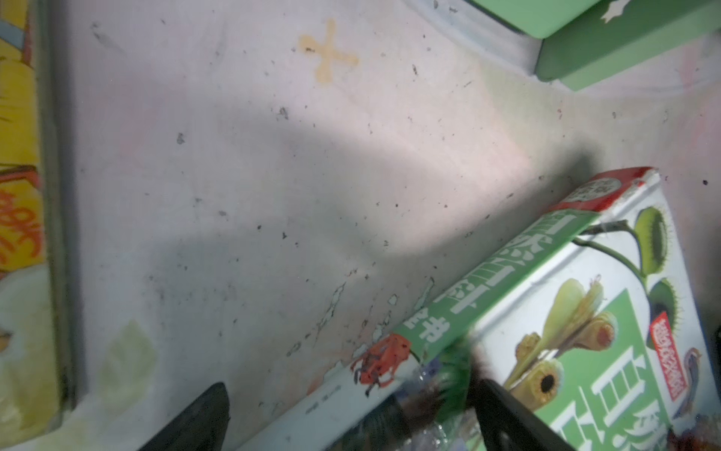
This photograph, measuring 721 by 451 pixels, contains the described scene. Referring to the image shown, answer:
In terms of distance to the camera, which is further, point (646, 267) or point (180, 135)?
point (646, 267)

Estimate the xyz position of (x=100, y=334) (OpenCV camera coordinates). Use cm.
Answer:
(-8.5, 2.7, 8.5)

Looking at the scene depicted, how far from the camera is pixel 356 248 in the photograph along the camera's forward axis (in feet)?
0.35

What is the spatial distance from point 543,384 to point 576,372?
0.063ft

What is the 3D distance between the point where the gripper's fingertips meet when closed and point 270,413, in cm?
3.4

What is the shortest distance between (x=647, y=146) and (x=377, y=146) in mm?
176

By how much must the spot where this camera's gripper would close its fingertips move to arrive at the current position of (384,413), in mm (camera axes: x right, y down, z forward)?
(12, -1, -13)

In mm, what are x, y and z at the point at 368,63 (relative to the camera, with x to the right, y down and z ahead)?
(7, -71, 104)

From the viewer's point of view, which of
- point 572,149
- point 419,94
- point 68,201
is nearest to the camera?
point 68,201

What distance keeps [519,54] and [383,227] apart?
10.6cm

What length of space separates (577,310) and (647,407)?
2.79 inches

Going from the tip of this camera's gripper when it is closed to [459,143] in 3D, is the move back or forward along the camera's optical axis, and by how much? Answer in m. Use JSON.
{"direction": "forward", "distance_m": 0.024}

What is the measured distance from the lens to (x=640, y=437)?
122 millimetres

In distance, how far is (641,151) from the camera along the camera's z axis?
0.15 m

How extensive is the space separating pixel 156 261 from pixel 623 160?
0.24 meters

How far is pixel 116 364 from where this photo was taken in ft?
0.28

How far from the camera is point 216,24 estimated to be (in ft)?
0.29

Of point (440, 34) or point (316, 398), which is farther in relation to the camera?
point (440, 34)

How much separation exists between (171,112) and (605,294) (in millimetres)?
183

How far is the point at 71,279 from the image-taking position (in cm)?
8.2

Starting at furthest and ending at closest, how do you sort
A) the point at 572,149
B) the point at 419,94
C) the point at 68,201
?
the point at 572,149 > the point at 419,94 > the point at 68,201

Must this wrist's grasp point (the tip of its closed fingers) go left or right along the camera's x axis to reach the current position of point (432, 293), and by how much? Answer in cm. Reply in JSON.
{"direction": "right", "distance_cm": 3.9}

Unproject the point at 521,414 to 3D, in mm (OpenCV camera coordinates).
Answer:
(52, 47, 76)

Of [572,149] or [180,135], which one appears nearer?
[180,135]

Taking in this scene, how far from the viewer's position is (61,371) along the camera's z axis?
80 mm

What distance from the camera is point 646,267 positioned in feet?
0.37

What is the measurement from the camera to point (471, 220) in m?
0.12
